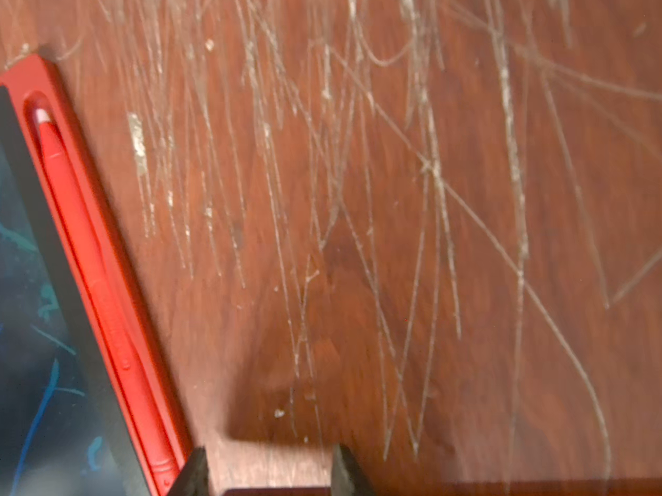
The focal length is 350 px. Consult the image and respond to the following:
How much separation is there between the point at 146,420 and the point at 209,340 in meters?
0.03

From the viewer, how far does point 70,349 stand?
97mm

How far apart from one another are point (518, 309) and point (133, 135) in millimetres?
105

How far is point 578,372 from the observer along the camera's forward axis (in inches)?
3.42

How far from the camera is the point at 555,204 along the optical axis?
86 mm

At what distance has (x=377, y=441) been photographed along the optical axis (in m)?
0.09

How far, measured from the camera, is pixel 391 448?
0.09 m

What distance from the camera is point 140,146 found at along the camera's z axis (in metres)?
0.09

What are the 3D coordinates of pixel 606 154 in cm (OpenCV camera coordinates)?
(5.6, -1.8, 8.4)

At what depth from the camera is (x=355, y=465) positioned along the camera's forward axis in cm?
8.5

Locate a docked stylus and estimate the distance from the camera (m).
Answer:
[90,263], 0.094 m

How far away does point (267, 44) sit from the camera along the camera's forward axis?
88mm

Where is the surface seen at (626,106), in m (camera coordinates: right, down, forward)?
(0.058, -0.026, 0.084)

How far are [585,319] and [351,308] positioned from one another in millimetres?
50
